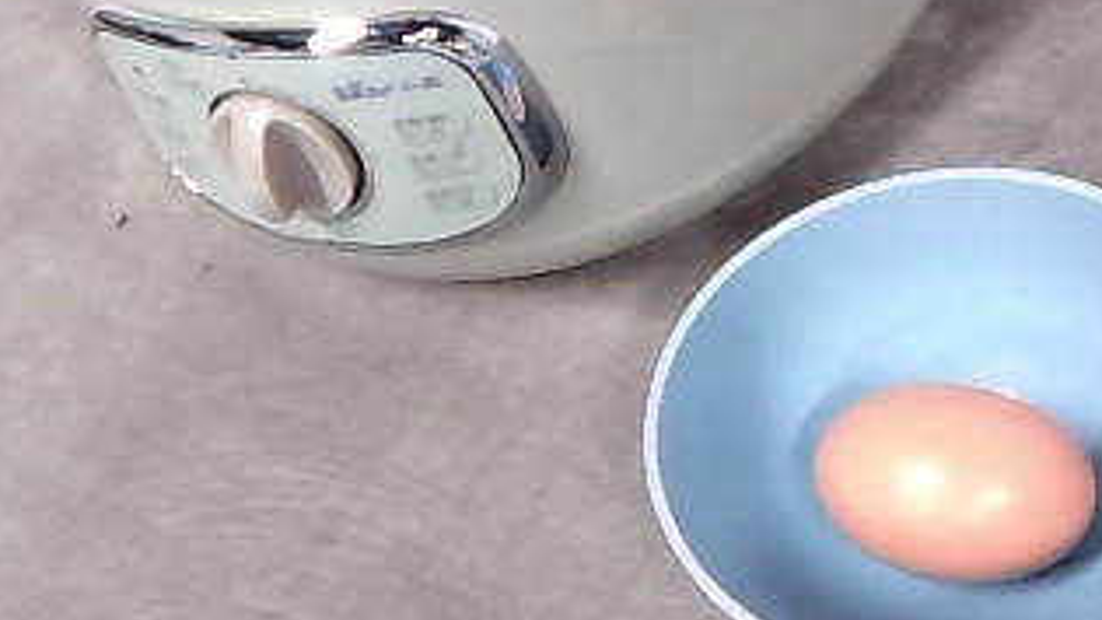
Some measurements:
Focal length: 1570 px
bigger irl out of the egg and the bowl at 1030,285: the bowl
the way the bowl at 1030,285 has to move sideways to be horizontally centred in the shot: left.
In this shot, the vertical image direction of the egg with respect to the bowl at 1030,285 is down.
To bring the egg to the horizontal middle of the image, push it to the left.
